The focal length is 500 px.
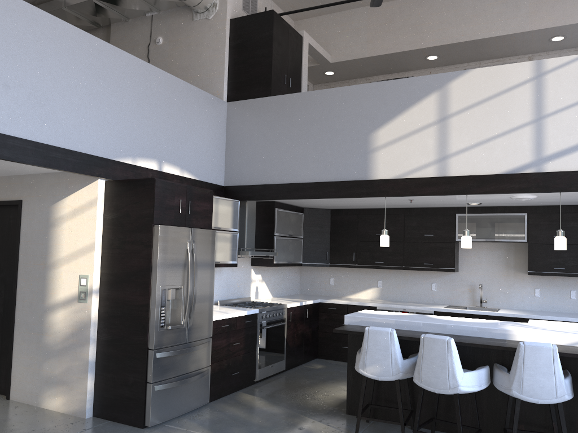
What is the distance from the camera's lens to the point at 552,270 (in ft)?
21.1

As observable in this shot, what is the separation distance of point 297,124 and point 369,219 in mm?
2243

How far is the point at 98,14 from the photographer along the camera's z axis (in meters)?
7.18

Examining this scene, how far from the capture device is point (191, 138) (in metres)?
5.85

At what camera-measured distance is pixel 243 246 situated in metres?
6.39

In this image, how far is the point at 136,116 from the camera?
507 cm

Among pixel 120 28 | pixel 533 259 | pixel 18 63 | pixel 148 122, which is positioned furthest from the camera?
pixel 120 28

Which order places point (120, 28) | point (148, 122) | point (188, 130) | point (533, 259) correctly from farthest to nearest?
point (120, 28) → point (533, 259) → point (188, 130) → point (148, 122)

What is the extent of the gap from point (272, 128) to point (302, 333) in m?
2.86

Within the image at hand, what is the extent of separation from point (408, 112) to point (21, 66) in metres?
3.70

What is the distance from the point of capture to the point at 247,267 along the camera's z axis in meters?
6.97

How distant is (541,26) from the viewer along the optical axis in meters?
6.59

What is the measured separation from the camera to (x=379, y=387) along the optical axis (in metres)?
4.75

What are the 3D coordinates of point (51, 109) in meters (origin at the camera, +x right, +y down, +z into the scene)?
(-2.00, -0.97, 4.21)

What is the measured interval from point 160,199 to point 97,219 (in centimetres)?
67

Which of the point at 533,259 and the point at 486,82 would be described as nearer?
the point at 486,82

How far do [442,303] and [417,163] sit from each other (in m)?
2.86

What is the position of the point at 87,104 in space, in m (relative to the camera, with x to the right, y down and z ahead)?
(-1.83, -1.09, 4.53)

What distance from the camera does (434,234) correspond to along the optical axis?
7.13 metres

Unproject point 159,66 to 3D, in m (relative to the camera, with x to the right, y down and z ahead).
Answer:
(-1.83, -2.22, 7.06)

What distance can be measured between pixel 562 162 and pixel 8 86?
4.83 metres

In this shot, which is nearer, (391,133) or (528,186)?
(528,186)

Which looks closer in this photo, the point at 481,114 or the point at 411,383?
the point at 411,383
